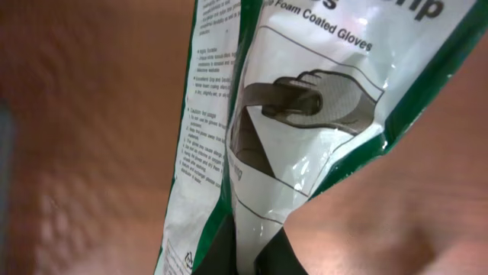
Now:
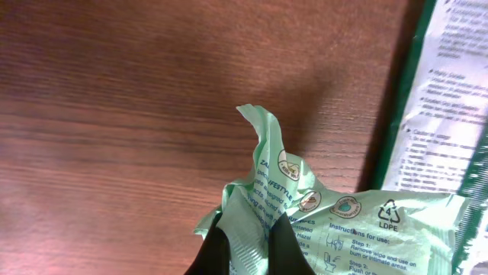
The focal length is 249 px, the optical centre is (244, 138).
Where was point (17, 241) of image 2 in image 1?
[143, 225]
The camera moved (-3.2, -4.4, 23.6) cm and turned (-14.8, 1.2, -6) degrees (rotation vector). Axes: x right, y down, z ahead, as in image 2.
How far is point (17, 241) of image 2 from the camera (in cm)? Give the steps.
In image 1: (143, 225)
Lens distortion: small
Corrected for the turn = (143, 225) rotated by (14.8, -1.2, 6) degrees = (137, 147)
Shift in x = 137 - 17 = 120 px
Pixels from centre = 137 - 244 = -107 px
Depth = (focal length * move right - pixels from centre * move ahead) / shift = (249 * (-3.2) - (-107) * 23.6) / 120 = (-796.8 - (-2525.2)) / 120 = 1728.4 / 120 = 14.4 cm
